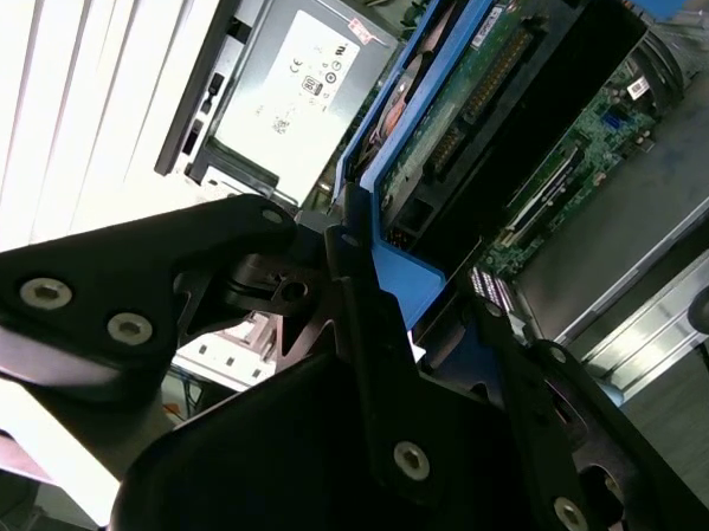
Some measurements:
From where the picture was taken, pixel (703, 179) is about 33.3 cm away.
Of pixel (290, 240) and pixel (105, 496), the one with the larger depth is pixel (290, 240).
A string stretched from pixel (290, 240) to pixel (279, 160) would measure 23.4 cm.
